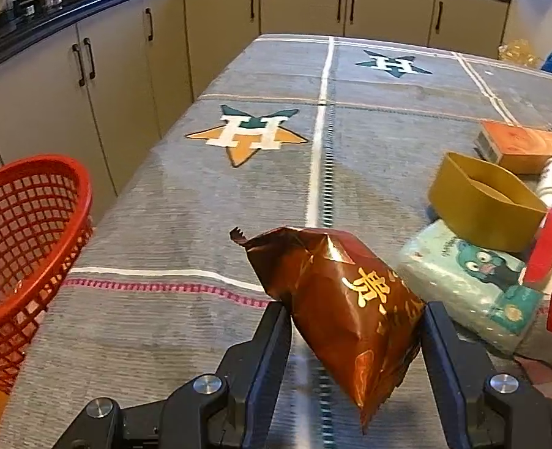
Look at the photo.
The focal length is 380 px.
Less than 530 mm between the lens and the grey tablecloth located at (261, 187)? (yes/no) Yes.
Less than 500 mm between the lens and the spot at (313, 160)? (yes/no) Yes.
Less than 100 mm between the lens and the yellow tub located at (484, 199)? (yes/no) No.
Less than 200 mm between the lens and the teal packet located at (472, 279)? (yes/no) Yes.
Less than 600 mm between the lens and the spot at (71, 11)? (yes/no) No.
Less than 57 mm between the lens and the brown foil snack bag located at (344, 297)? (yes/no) No.
